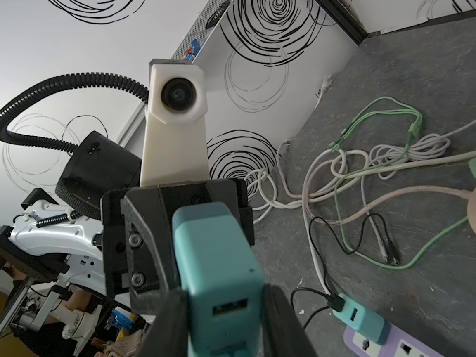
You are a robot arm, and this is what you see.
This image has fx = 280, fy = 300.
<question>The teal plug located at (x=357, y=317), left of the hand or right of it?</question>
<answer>right</answer>
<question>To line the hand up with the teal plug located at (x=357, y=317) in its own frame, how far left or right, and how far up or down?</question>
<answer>5.9 in right, 8.1 in down</answer>
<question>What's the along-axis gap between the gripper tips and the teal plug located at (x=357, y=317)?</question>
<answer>4.9 in</answer>
